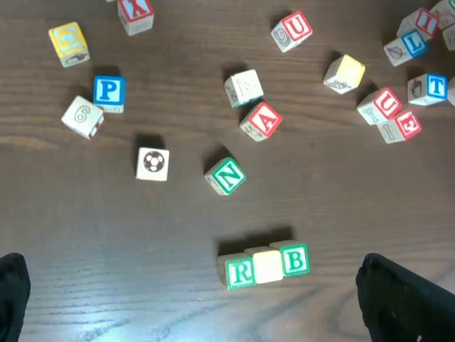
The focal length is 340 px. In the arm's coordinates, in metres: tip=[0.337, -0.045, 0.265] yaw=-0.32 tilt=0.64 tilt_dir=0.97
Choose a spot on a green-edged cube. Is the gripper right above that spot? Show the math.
Green-edged cube: at (294, 249)
Going straight down, the gripper lands at: (136, 225)
Offset right in the picture ≈ 0.163 m
Offset up in the picture ≈ -0.024 m
Picture right, in the arm's axes = (cos(yaw), sin(yaw)) = (cos(-0.32), sin(-0.32)) = (0.949, -0.315)
Picture up, in the arm's axes = (-sin(yaw), cos(yaw)) = (0.315, 0.949)
Move = offset right × picture right + offset up × picture up = 0.163 × (0.949, -0.315) + (-0.024) × (0.315, 0.949) = (0.147, -0.074) m
Target = tip + move = (0.337, -0.045) + (0.147, -0.074) = (0.484, -0.119) m
Distance to move = √(0.147² + (-0.074)²) = 0.165 m
Lined up (within 0.02 m)? 0.165 ≥ 0.02, so no
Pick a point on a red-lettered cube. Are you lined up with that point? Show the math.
Red-lettered cube: at (135, 11)
Going straight down, the gripper lands at: (136, 225)
Offset right in the picture ≈ -0.009 m
Offset up in the picture ≈ 0.221 m
Picture right, in the arm's axes = (cos(yaw), sin(yaw)) = (cos(-0.32), sin(-0.32)) = (0.949, -0.315)
Picture up, in the arm's axes = (-sin(yaw), cos(yaw)) = (0.315, 0.949)
Move = offset right × picture right + offset up × picture up = -0.009 × (0.949, -0.315) + 0.221 × (0.315, 0.949) = (0.061, 0.213) m
Target = tip + move = (0.337, -0.045) + (0.061, 0.213) = (0.398, 0.168) m
Distance to move = √(0.061² + 0.213²) = 0.222 m
Lined up (within 0.02 m)? 0.222 ≥ 0.02, so no
